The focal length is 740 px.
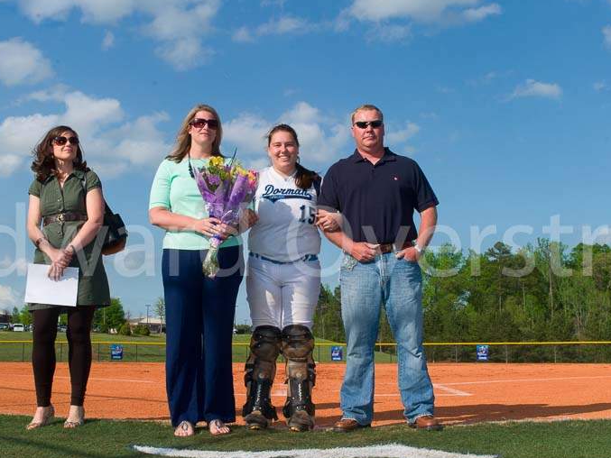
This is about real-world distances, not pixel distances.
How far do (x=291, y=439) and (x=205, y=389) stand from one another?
2.59ft

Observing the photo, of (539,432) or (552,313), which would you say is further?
(552,313)

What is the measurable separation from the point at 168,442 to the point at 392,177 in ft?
7.39

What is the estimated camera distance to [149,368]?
21.0 metres

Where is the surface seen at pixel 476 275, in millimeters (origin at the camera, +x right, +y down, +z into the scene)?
(16297, 4460, 71057)

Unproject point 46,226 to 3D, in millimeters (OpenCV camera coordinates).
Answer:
(-1771, -15, 5009)

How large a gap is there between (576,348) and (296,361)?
2963 cm

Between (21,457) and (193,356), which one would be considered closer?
(21,457)

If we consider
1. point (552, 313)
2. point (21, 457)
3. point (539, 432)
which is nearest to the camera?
point (21, 457)

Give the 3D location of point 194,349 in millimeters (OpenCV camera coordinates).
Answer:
(-729, 791, 4818)

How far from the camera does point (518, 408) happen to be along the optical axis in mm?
6794

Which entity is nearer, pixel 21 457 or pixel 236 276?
pixel 21 457

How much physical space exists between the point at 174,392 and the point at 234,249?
1000 mm

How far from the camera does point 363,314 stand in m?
4.90

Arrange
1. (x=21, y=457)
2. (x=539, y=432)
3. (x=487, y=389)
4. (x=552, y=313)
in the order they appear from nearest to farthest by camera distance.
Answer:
(x=21, y=457) → (x=539, y=432) → (x=487, y=389) → (x=552, y=313)

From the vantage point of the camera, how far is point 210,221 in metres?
4.65

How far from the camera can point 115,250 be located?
16.9 feet

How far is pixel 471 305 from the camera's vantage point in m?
73.3

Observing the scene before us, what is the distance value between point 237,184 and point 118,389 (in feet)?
22.0

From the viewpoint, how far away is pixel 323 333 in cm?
7185

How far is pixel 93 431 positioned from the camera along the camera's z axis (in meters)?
4.60

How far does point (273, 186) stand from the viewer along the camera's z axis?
5.10 m

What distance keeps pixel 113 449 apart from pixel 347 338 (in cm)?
167
